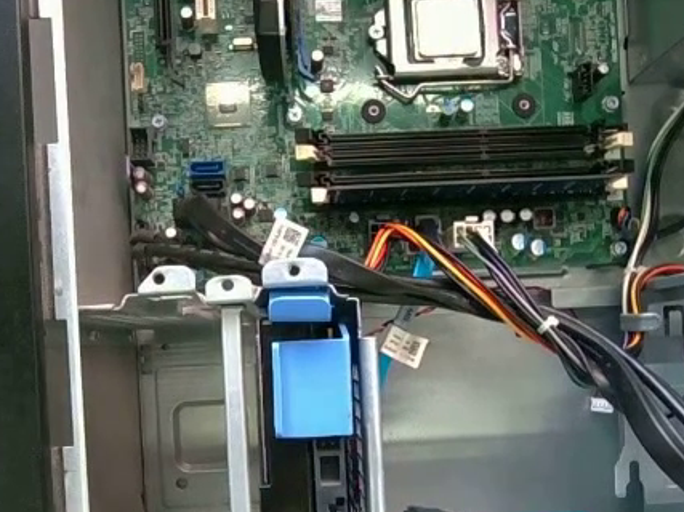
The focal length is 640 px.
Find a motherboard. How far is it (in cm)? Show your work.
Pixel: (345, 96)
Edge pixels: (128, 116), (620, 116)
Span in pixels = 620 - 128 = 492 px
Actual span ≈ 24.4 cm
Depth = focal length * actual span / span in pixels = 640 * 24.4 / 492 = 31.7 cm
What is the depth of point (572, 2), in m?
0.315
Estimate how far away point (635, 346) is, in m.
0.292
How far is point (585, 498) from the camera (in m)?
0.332
